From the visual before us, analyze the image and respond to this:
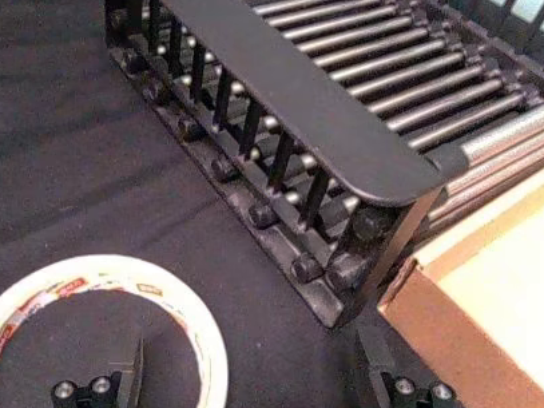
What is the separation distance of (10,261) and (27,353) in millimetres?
42

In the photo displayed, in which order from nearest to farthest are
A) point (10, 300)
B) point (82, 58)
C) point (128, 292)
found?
point (10, 300), point (128, 292), point (82, 58)

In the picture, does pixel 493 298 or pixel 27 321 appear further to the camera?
pixel 493 298

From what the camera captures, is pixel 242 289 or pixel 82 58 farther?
pixel 82 58

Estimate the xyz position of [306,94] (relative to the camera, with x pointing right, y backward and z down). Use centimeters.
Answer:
(1.1, -17.2, -3.6)

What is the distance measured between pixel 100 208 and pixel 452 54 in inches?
10.06

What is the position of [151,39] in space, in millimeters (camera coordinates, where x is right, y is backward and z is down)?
(-67, -286, -92)

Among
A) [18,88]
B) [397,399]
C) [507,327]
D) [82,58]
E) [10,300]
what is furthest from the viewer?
[82,58]

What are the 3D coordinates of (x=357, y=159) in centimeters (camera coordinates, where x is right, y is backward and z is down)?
(2.5, -15.5, -1.3)

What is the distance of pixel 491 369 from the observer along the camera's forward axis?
7.43 inches

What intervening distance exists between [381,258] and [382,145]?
39mm

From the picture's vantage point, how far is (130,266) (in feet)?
0.681

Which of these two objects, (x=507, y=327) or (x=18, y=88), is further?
(x=18, y=88)

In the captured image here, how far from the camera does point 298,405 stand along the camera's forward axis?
195mm

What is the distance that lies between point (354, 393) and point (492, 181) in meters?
0.104

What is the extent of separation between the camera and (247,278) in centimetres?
22.7

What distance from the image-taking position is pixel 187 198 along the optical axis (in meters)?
0.250

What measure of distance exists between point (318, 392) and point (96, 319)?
0.292 feet

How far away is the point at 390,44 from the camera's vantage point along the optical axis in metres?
0.357

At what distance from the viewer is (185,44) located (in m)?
0.313

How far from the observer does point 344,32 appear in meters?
0.352

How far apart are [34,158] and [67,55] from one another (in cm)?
9.1

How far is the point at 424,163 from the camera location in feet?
0.522
